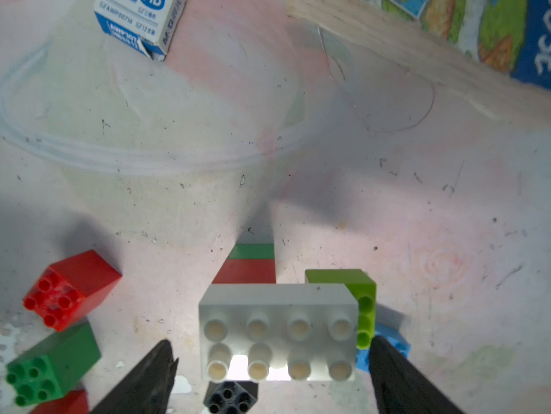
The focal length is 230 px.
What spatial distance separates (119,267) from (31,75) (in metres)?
0.158

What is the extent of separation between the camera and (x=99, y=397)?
0.197 m

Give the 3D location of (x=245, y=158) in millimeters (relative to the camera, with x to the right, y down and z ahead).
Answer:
(-24, -36, 188)

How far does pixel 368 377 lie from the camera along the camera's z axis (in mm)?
202

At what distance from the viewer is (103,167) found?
0.185 meters

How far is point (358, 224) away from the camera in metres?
0.193

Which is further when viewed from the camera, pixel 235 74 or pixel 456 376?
pixel 456 376

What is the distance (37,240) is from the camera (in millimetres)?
187

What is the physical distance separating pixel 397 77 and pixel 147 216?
224 mm

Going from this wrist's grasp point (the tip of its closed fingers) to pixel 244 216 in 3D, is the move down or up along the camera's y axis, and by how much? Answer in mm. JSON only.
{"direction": "up", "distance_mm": 46}

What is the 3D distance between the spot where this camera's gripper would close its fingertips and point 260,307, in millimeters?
23

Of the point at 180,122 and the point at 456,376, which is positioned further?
the point at 456,376

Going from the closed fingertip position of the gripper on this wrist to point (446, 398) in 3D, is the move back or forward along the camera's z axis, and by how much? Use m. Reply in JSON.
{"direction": "back", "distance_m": 0.029}

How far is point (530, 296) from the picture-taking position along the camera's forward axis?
0.202 meters

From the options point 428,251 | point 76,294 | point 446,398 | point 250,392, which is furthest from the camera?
point 428,251

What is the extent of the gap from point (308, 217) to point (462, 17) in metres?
0.153

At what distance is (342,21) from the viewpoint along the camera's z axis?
172 millimetres

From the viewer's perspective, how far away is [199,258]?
19.1 cm

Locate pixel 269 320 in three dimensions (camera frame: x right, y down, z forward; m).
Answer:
(-0.002, 0.038, 0.082)

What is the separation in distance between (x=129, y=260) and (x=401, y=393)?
201 mm

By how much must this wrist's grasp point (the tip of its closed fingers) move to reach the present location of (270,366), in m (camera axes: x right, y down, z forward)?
(0.002, -0.001, -0.012)

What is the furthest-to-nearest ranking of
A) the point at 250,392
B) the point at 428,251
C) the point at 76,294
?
the point at 428,251
the point at 250,392
the point at 76,294

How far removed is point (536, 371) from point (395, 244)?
165mm

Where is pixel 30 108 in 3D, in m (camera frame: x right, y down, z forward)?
(-0.197, -0.074, 0.181)

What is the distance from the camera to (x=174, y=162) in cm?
18.6

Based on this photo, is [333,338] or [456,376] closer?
[333,338]

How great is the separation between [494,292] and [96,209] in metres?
0.338
